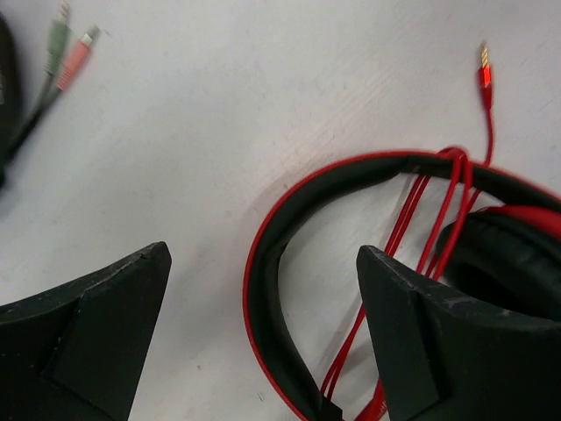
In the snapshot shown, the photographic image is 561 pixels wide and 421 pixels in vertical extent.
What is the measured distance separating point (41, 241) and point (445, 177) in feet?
0.86

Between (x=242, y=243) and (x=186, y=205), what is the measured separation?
0.145 ft

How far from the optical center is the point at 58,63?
0.23m

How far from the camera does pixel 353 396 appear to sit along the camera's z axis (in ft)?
0.72

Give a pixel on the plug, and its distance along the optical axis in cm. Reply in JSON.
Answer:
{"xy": [484, 74], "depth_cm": 20.6}

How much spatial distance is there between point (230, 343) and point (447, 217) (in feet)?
0.52

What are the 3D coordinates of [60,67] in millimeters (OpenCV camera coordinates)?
(-142, -97, 226)

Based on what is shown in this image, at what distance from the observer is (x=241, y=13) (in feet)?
0.72

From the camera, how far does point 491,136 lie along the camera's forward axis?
8.22 inches

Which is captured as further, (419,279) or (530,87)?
(530,87)

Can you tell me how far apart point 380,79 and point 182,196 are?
0.15 m

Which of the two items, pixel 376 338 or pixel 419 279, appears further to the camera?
pixel 376 338

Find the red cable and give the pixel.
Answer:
[442,216]

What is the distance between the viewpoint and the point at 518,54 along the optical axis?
207 millimetres

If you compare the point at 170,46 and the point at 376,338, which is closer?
the point at 376,338

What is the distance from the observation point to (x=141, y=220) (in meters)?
0.23

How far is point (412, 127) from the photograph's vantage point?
0.21m

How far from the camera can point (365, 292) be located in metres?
0.14

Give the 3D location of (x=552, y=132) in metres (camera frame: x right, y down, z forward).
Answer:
(0.169, -0.050, 0.207)
